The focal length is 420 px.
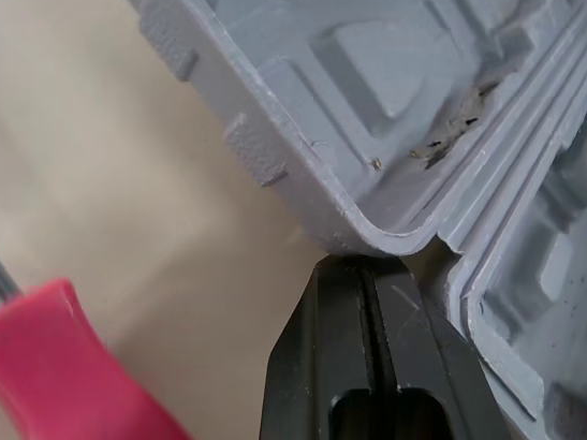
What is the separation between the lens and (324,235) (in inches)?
2.99

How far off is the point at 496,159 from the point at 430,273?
4.1cm

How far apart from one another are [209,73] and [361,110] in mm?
51

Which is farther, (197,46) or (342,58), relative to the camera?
(342,58)

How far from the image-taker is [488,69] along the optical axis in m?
0.14

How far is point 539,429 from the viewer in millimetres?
83

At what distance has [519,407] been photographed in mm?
80

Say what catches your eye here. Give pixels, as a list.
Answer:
- red-handled screwdriver (67, 377)

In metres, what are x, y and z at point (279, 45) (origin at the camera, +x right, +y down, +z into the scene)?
(-0.003, -0.043, 0.105)

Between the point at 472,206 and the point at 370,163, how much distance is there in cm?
2.7

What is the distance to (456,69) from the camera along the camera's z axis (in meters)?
0.14

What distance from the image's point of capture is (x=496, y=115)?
116 mm

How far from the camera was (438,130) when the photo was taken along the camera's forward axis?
120mm

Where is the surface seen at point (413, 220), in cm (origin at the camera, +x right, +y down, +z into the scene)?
(2.4, 0.0, 8.4)

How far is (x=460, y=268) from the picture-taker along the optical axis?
85 millimetres

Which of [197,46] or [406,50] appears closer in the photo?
[197,46]

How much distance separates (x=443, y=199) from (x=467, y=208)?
0.01 m
